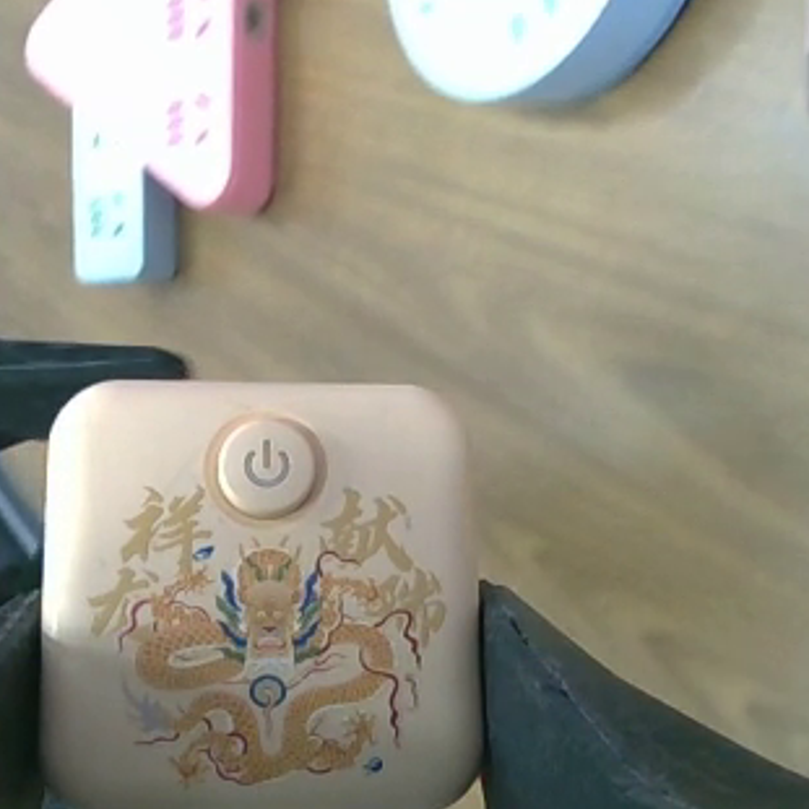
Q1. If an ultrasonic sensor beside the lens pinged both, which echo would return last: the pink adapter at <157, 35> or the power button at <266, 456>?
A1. the pink adapter

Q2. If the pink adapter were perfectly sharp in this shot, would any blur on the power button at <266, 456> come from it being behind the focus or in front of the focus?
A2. in front of the focus

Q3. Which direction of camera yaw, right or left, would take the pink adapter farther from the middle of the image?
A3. right

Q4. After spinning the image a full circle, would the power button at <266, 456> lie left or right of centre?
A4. left

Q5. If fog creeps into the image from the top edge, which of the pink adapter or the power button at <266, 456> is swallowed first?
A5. the pink adapter

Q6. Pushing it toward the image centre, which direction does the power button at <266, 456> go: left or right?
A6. right

